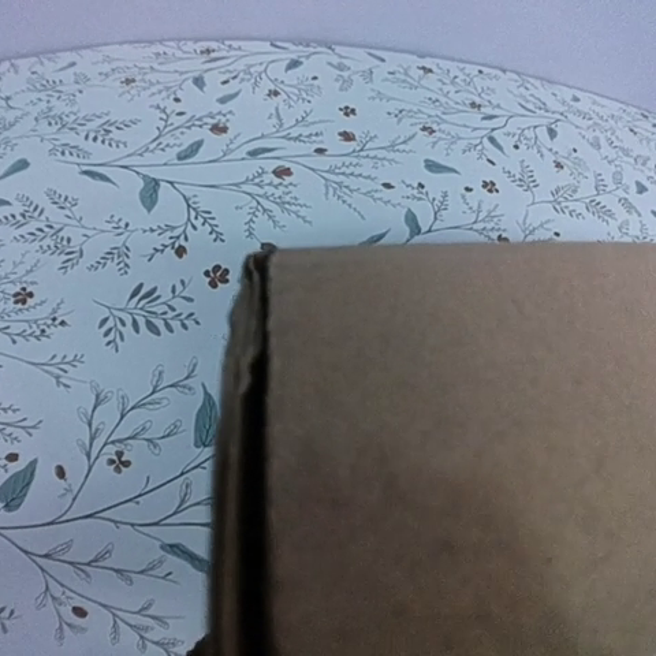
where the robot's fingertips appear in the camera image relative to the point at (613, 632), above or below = above
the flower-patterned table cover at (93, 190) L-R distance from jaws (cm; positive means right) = -18
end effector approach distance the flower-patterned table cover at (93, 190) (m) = 0.25
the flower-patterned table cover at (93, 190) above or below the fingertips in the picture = above
